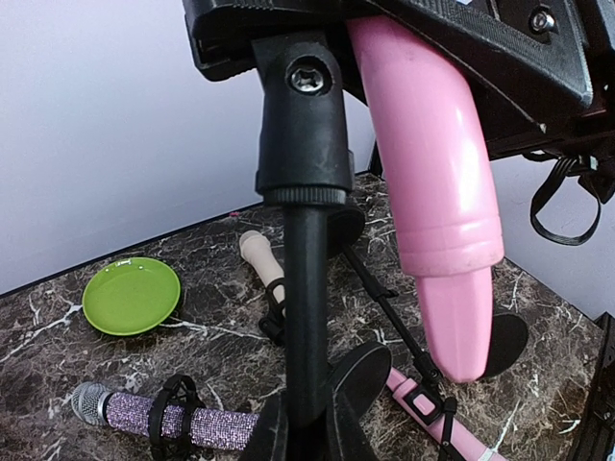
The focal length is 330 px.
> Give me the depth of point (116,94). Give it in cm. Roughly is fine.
41 centimeters
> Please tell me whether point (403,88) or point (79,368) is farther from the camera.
point (79,368)
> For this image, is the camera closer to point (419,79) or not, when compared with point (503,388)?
yes
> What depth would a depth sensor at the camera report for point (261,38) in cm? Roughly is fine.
8 centimeters
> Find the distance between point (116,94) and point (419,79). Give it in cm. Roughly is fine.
48 centimeters
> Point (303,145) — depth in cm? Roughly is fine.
7 centimeters
